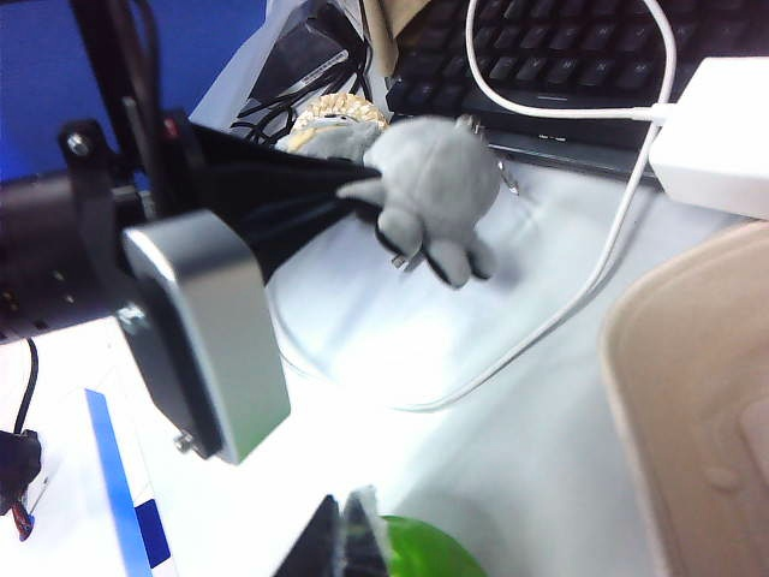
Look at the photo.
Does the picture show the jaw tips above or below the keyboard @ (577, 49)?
Below.

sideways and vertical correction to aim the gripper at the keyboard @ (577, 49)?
Right 0.095 m, up 0.040 m.

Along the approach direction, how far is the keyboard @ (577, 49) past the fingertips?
About 0.228 m.

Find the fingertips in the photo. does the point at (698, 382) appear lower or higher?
Higher.

